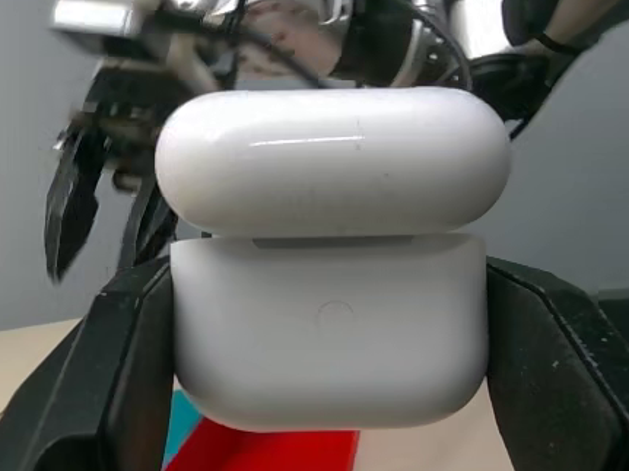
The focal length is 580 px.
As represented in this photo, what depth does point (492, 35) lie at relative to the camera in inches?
13.70

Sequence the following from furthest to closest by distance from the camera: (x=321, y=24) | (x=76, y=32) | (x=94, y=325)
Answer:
(x=321, y=24) → (x=76, y=32) → (x=94, y=325)

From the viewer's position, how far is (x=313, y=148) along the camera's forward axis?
3.00 inches

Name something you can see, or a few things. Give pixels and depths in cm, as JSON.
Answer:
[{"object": "lid", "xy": [332, 165], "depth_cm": 7.7}]

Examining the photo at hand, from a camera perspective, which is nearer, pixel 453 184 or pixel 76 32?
pixel 453 184

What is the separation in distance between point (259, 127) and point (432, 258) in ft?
0.107

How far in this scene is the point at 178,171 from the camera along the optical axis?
0.251 ft

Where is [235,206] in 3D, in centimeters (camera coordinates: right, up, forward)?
(-1.1, 0.4, 7.7)

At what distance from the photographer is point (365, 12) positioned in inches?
13.21

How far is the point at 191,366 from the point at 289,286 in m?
0.020

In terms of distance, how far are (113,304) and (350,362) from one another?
35mm

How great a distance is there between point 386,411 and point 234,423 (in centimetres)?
2.3

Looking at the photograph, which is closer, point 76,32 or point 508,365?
point 508,365

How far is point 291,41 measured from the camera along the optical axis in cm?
32.2

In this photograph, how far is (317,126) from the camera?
7.7 cm

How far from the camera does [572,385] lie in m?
0.068

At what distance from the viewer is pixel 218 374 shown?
0.085 meters

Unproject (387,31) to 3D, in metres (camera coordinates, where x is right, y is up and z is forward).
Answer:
(0.042, 0.118, 0.337)
